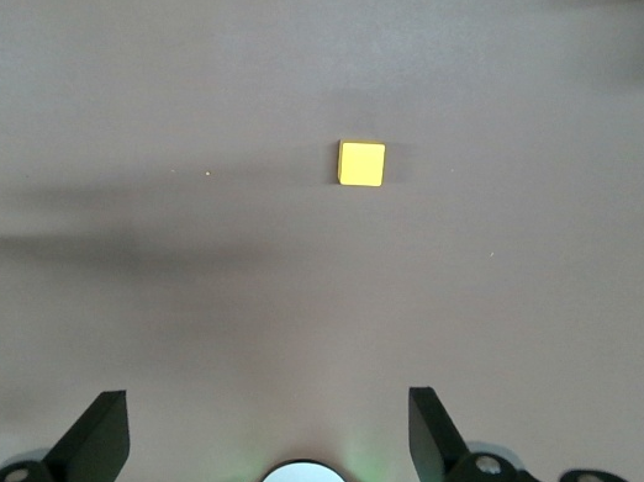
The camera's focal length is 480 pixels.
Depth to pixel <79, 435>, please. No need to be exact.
13 cm

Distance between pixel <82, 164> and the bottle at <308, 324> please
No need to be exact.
I'd need a view that shows the bottle, and this one doesn't.

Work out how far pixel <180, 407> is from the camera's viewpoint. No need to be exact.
71 cm

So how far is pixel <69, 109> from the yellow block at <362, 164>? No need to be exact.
37 cm

